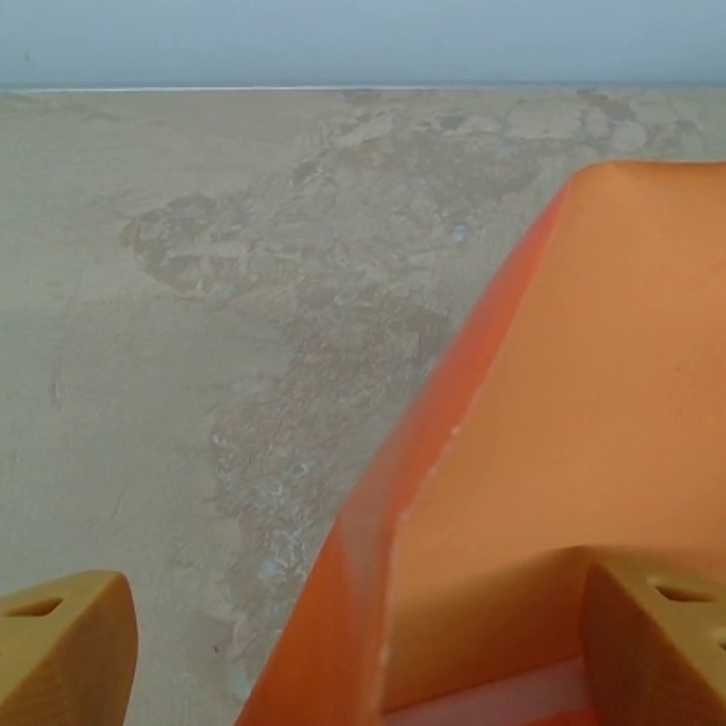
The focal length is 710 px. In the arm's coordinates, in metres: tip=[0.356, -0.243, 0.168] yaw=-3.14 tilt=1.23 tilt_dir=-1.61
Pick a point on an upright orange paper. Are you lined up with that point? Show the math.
Upright orange paper: at (683, 379)
Spot straight below the gripper: below the image
Offset right in the image ≈ 0.038 m
Offset up in the image ≈ 0.018 m
Image right, in the arm's axes = (cos(yaw), sin(yaw)) = (cos(-3.14), sin(-3.14)) = (-1.000, -0.002)
Image up, in the arm's axes = (-sin(yaw), cos(yaw)) = (0.002, -1.000)
Move = offset right × image right + offset up × image up = 0.038 × (-1.000, -0.002) + 0.018 × (0.002, -1.000) = (-0.038, -0.018) m
Target = tip + move = (0.356, -0.243) + (-0.038, -0.018) = (0.318, -0.261) m
Distance to move = √((-0.038)² + (-0.018)²) = 0.042 m
Lined up (within 0.02 m)? 0.042 ≥ 0.02, so no
